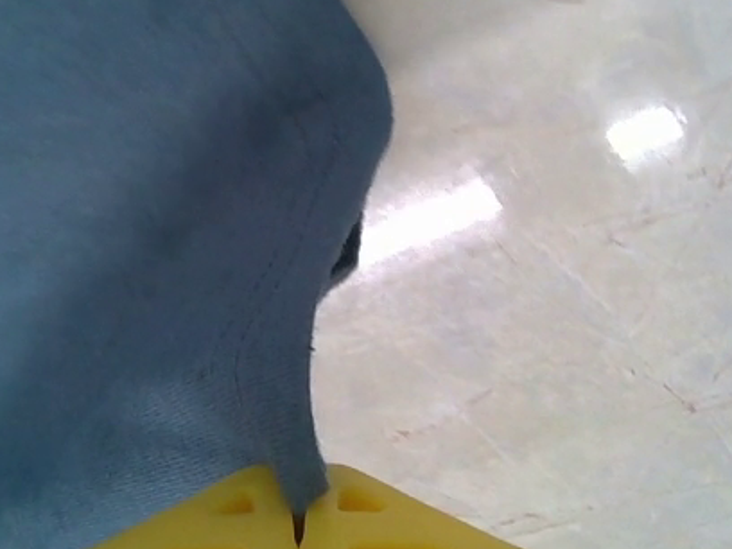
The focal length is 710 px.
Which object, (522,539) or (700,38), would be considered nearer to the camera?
(700,38)

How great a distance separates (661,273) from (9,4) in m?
0.135

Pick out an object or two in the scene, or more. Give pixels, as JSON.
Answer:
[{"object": "hem", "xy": [302, 427]}]

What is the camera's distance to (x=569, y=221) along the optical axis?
0.142m

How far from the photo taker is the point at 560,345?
0.160m

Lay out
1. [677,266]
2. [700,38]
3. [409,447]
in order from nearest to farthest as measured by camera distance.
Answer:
[700,38], [677,266], [409,447]

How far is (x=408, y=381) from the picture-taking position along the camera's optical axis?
0.543ft

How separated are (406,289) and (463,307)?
0.013 metres

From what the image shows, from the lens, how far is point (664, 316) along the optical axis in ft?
0.510

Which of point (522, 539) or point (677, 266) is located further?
point (522, 539)

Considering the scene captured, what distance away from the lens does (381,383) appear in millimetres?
166

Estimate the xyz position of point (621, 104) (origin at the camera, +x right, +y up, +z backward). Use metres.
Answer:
(0.045, 0.030, -0.129)

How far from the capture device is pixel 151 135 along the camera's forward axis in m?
0.129

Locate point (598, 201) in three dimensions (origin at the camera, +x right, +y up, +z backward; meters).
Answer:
(0.044, 0.014, -0.140)

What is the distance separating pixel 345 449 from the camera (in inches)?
7.01

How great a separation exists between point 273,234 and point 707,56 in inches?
3.19

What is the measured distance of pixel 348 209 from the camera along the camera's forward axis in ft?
0.425

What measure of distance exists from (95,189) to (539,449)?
12.0cm
